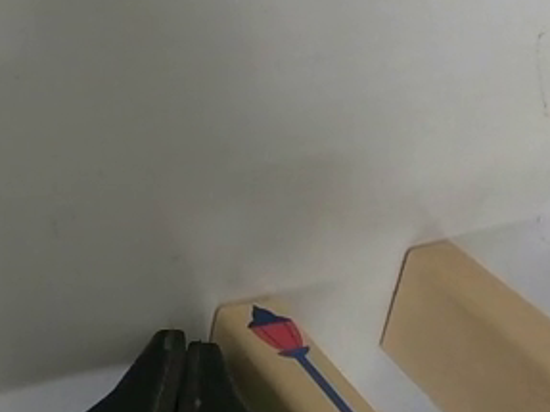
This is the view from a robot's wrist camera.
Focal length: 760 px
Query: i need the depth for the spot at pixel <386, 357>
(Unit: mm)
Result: About 190 millimetres from the camera.
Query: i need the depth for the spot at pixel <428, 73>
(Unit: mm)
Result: About 149 millimetres from the camera.
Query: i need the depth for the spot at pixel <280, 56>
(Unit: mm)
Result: About 129 millimetres from the camera.
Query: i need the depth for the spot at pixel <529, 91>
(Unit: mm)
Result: About 167 millimetres from the camera.
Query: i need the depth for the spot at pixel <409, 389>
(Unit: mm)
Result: About 203 millimetres from the camera.
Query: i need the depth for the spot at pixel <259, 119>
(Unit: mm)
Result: About 133 millimetres from the camera.
